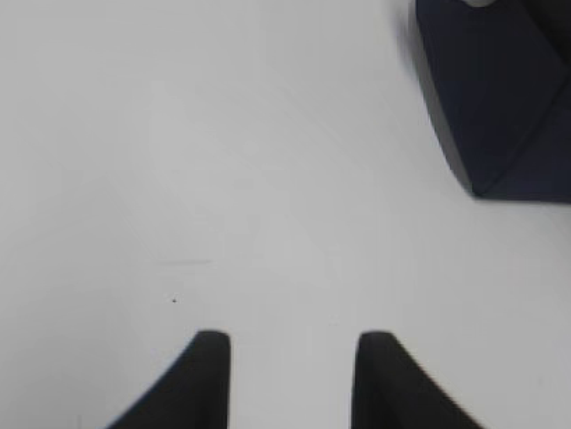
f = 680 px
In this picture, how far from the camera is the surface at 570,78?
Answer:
41.0 cm.
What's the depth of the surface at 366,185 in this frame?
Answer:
49.4 cm.
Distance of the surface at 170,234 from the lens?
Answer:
45.5 cm.
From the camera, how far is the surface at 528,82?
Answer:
43.9 cm.
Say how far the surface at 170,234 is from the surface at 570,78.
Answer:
26.7 cm.
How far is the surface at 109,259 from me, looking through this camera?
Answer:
44.0 cm.
